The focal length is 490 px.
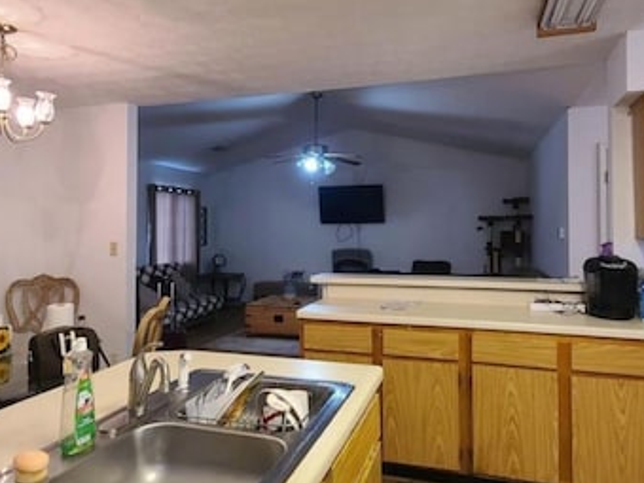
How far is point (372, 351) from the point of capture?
8.80 ft

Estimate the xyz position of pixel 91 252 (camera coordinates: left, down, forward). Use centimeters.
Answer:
(185, 9, 387)

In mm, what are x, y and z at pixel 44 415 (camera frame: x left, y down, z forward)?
(735, 458, 1288)

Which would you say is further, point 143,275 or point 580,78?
point 143,275

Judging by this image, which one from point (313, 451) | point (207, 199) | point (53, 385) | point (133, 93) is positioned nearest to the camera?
point (313, 451)

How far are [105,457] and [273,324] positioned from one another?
16.7 ft

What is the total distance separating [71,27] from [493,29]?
2099 millimetres

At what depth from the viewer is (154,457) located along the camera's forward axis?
1.20 m

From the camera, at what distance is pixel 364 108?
6.58m

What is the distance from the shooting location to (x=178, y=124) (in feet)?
19.3

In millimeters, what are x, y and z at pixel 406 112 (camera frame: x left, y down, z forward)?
(-1091, -1693, 6349)

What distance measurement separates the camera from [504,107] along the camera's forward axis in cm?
490

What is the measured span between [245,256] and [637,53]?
23.4 ft

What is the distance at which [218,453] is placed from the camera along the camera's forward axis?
1189mm

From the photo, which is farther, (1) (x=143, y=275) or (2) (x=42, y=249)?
(1) (x=143, y=275)

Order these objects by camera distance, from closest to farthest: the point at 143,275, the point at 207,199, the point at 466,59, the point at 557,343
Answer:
the point at 557,343, the point at 466,59, the point at 143,275, the point at 207,199

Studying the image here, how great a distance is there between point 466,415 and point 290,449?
171 cm

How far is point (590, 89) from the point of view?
3.79 meters

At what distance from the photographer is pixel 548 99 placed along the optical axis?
4.23 m

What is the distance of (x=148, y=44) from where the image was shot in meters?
2.56

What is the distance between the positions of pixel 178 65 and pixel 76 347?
2261 millimetres

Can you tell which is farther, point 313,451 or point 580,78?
point 580,78

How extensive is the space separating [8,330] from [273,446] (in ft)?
6.20
